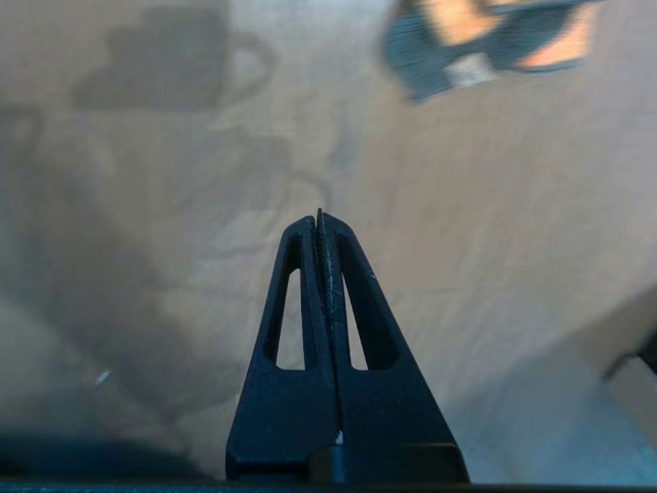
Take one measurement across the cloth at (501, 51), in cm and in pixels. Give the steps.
Real size ≈ 13.7 cm
Endpoints: (382, 51), (587, 51)
Size in the image = 587 - 382 = 205 px
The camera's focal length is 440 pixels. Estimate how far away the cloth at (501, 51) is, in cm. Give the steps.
Depth = focal length × real size / size in the image = 440 × 13.7 / 205 = 29.4 cm
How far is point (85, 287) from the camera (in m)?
0.368
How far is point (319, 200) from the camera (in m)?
0.347
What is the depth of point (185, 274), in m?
0.375
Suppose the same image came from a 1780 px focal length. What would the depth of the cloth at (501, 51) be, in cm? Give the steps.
Depth = focal length × real size / size in the image = 1780 × 13.7 / 205 = 119.0 cm
